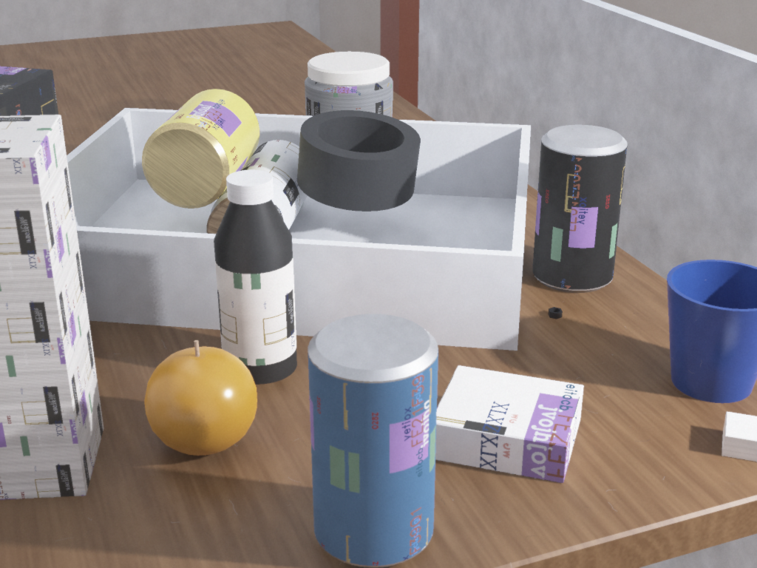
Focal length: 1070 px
The nut @ column 555, row 313 further away than the box @ column 508, row 423? Yes or no? Answer: yes
Could you estimate how far the can @ column 200, row 148 is from the camera? Answer: 33.9in
Which one is deeper in the image, the spot at column 154, row 95 or the spot at column 105, row 388? Answer: the spot at column 154, row 95
For the log: distance between the spot at column 154, row 95 and the can @ column 200, row 148? Answer: 21.3in
What's the distance from my viewpoint to the spot at column 741, row 427? Answer: 25.9in
